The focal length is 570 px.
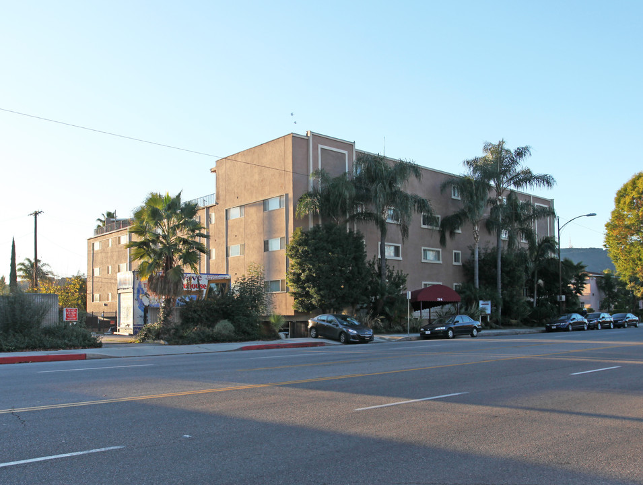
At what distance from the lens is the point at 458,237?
1763 inches

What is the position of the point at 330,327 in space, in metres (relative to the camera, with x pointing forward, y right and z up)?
(29.25, 0.45, -4.37)

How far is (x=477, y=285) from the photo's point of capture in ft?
137

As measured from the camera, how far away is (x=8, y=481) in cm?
527

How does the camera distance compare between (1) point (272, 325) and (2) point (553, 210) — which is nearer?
(1) point (272, 325)

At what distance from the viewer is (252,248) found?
39.4 m

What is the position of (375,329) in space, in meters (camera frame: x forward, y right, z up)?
(34.75, 3.31, -5.36)

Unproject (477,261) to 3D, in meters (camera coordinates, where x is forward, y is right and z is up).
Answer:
(42.16, 11.60, -1.38)

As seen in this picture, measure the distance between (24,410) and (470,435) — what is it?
6571mm

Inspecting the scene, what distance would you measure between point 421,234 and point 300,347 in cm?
1844

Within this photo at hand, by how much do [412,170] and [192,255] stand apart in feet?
53.2

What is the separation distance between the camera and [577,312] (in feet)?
165

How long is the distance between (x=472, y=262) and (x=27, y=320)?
32.5 metres

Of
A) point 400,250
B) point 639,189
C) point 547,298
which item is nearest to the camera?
point 400,250

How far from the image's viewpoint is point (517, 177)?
141 feet

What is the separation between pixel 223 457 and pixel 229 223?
3646 cm

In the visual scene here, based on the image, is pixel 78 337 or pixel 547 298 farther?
pixel 547 298

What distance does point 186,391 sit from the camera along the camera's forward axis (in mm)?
10508

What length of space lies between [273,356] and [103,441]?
12841 millimetres

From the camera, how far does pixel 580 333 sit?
35.9m

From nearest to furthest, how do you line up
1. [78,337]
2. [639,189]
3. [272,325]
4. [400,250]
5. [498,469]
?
[498,469] < [78,337] < [272,325] < [400,250] < [639,189]

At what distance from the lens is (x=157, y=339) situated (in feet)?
87.8

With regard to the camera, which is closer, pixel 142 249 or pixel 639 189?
pixel 142 249
